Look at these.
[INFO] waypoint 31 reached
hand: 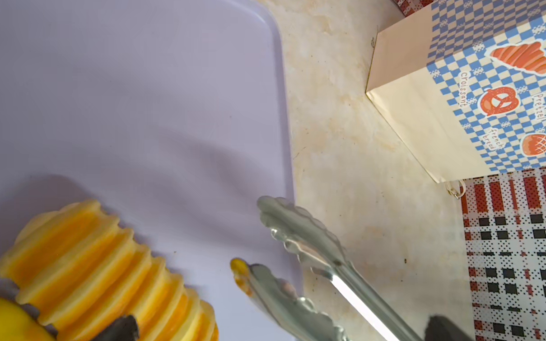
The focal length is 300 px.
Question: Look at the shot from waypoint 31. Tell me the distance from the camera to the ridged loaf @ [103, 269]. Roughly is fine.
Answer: 7 inches

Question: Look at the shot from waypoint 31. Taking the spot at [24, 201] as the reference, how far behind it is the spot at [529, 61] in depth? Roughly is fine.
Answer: 7 inches

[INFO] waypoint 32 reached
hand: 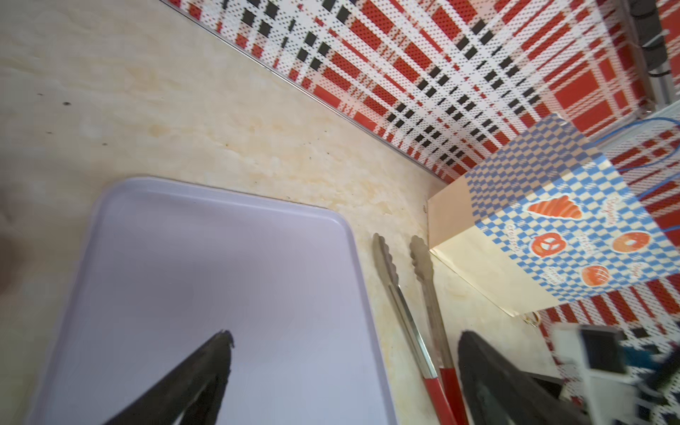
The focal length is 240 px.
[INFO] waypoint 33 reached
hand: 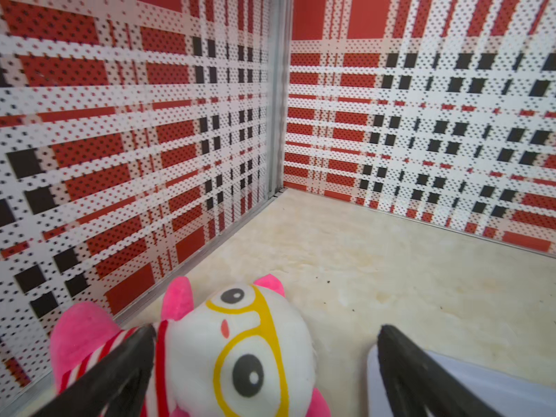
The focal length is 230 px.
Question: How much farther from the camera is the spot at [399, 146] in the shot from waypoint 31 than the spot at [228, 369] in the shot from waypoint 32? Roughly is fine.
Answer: 18 inches

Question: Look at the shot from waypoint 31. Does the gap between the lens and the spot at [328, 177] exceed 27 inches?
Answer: no

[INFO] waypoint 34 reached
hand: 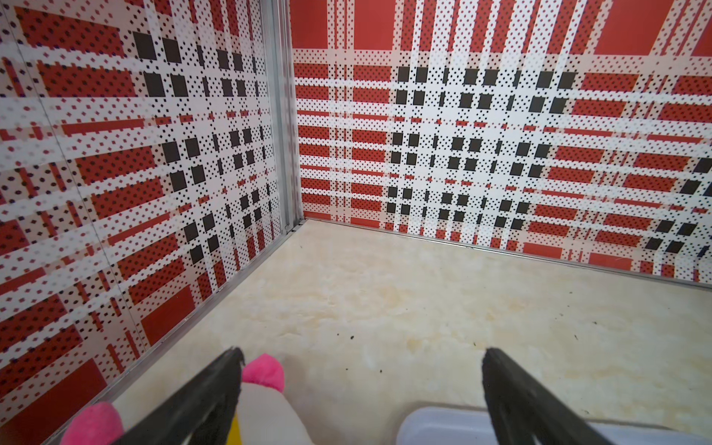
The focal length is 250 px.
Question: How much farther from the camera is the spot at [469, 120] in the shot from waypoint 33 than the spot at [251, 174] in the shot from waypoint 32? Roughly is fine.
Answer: 5 inches

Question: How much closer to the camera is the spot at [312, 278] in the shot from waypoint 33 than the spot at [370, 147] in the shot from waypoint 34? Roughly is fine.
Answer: 6 inches

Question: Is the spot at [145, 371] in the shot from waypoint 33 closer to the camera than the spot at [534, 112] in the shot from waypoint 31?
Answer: yes

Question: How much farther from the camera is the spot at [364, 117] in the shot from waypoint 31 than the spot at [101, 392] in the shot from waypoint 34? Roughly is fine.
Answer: 8 inches

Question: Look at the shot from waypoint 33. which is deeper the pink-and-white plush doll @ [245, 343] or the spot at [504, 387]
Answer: the spot at [504, 387]

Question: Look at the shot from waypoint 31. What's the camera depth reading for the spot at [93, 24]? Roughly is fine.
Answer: 9 inches

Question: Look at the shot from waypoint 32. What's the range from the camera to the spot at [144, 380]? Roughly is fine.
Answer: 7 inches

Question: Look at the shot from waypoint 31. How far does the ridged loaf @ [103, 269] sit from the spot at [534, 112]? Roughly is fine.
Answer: 22 inches

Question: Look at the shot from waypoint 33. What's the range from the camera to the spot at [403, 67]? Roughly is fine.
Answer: 17 inches

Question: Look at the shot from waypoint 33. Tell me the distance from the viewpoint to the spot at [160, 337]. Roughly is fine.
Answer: 7 inches

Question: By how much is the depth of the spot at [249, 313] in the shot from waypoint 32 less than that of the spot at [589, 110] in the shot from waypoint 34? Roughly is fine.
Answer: 6 inches

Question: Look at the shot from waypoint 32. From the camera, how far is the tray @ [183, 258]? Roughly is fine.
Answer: 9 inches

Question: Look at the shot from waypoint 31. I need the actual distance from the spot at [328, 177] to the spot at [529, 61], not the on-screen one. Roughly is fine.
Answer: 11 inches

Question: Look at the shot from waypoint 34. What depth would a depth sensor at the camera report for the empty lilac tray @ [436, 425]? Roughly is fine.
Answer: 8 inches

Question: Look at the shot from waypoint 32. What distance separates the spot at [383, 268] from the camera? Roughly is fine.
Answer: 15 inches

